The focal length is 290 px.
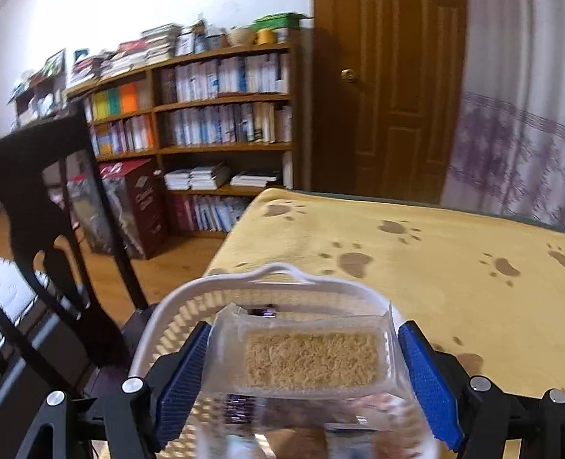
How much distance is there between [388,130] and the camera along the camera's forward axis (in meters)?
1.498

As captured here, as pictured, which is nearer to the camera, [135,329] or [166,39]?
[135,329]

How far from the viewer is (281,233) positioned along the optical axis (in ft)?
1.236

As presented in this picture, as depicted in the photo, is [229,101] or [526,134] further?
[229,101]

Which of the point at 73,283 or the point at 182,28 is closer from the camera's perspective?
the point at 73,283

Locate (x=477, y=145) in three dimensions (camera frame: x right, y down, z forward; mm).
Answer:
(890, -408, 1105)

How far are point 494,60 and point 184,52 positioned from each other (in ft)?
4.975

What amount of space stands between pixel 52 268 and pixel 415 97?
1688 mm

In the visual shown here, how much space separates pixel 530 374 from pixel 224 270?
0.345 meters

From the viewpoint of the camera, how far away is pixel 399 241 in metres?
0.371

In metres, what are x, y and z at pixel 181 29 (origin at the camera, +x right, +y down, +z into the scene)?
(-0.584, -1.127, 1.298)

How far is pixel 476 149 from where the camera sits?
1.116m

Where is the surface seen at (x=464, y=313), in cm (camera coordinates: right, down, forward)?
(19.3, 8.7, 26.1)

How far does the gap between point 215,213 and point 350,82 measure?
3.587ft

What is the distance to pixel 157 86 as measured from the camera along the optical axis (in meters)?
1.434

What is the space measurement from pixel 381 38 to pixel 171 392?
1.683 meters

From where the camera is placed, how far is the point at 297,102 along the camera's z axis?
1.408 metres

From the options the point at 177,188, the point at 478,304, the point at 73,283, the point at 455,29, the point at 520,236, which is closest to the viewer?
the point at 478,304

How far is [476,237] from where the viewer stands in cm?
37.6

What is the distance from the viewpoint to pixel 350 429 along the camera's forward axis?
12.4 cm

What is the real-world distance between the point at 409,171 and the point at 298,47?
92.3cm

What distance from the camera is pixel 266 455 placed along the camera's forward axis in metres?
0.112

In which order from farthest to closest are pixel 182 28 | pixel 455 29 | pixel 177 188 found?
1. pixel 177 188
2. pixel 182 28
3. pixel 455 29
